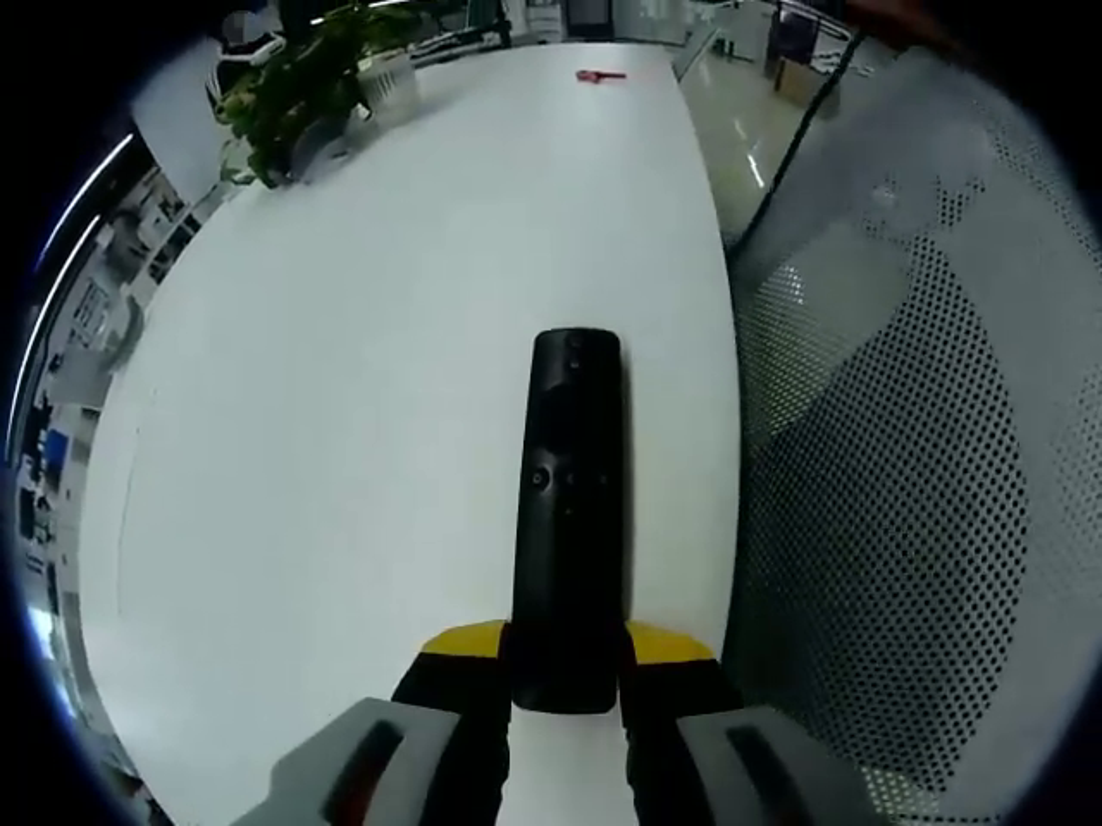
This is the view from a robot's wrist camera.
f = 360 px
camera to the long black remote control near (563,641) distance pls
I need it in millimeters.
From the viewpoint of this photo, the long black remote control near (563,641) is 100 millimeters away.

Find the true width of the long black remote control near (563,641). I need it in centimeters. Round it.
Measured across, the long black remote control near (563,641) comes to 3 centimeters.

